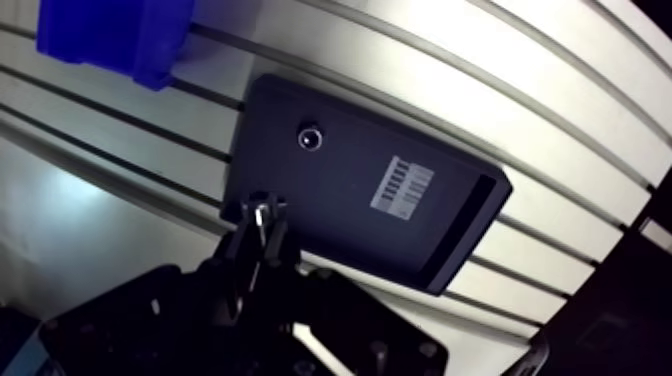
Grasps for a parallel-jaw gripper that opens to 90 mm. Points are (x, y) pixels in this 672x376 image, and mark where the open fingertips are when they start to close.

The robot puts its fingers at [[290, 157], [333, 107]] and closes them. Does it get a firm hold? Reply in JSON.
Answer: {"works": false, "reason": "blocked"}

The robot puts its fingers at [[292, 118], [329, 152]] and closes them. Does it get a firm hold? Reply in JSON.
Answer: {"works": true}

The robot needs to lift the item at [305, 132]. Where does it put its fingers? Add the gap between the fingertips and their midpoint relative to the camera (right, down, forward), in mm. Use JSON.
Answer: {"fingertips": [[288, 124], [335, 144]], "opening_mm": 40, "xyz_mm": [-15, -49, 291]}

